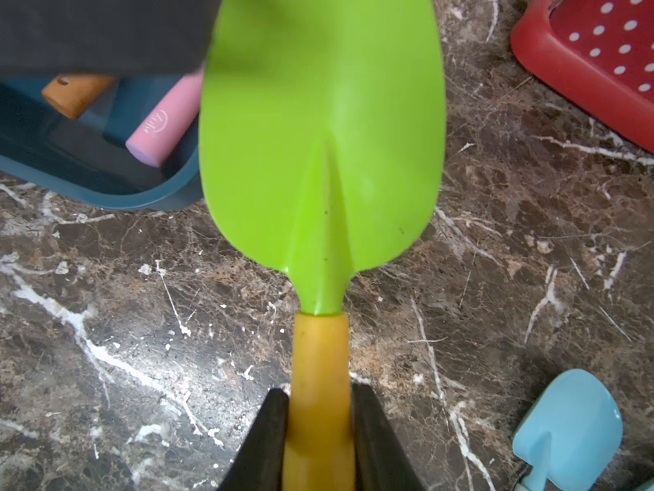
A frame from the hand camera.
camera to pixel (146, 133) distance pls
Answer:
Approx. 19.1 cm
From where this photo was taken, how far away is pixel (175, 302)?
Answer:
Approx. 21.8 cm
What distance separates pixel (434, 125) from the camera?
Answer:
Approx. 8.2 cm
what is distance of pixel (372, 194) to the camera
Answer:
Approx. 8.5 cm
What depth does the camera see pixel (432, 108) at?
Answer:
Approx. 8.0 cm
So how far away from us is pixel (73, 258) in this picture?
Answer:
Approx. 21.3 cm
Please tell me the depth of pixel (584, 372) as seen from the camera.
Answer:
Approx. 23.1 cm
